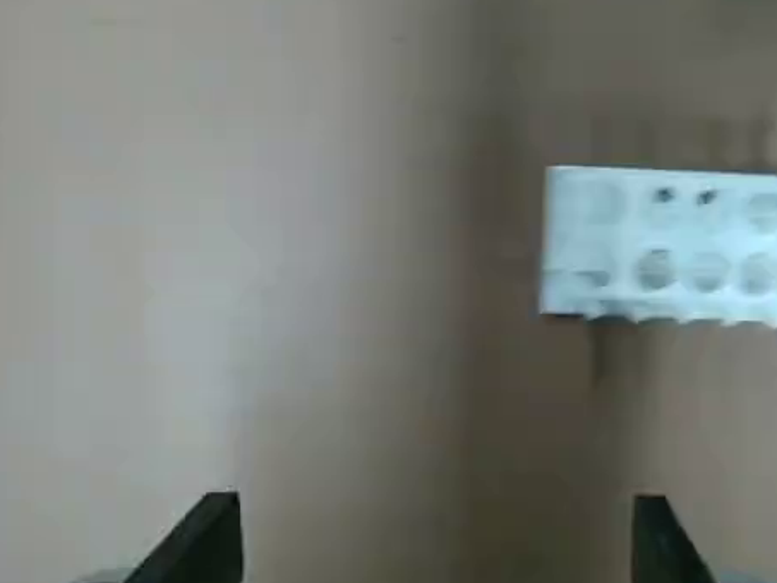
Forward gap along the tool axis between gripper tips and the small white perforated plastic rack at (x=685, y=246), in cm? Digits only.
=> 21.6
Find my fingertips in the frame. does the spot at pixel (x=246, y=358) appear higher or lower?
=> higher
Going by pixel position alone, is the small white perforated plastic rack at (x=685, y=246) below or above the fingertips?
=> above
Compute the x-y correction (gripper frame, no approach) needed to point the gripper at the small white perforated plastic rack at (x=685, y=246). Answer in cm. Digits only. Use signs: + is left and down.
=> -11.8, -4.7
